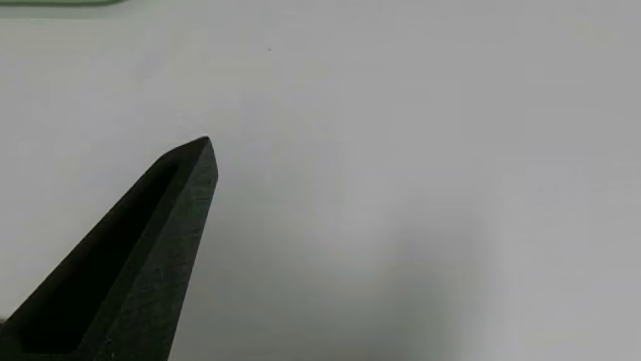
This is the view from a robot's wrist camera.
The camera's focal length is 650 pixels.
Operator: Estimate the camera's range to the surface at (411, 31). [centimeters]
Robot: That's 30.2 centimeters.
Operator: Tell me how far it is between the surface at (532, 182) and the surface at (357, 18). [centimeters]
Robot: 11.3 centimeters
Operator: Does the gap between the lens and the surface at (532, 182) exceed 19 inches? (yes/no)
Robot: no
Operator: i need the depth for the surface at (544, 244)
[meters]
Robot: It's about 0.261 meters away.
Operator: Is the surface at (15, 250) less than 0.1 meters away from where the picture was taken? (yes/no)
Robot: no
